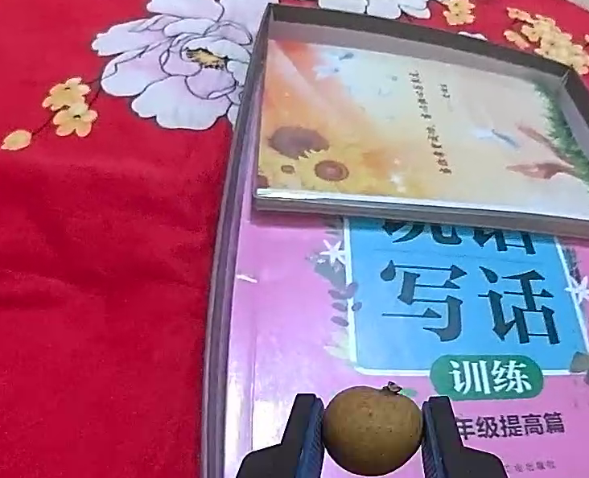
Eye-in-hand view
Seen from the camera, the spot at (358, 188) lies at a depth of 224 mm.
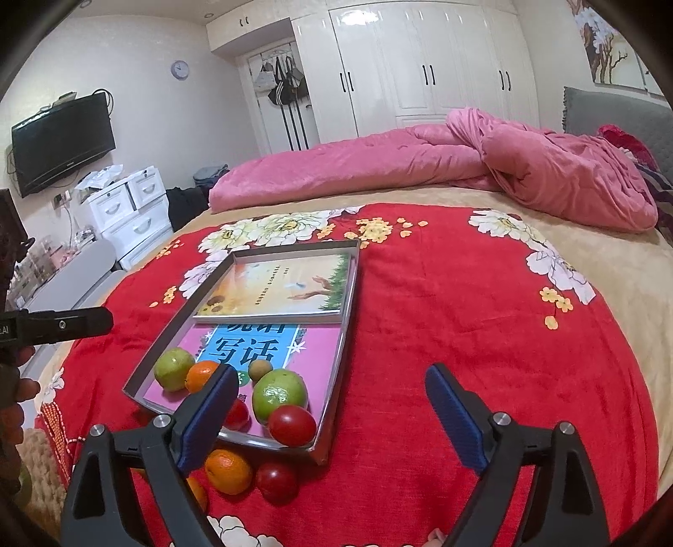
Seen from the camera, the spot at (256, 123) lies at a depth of 2776 mm.
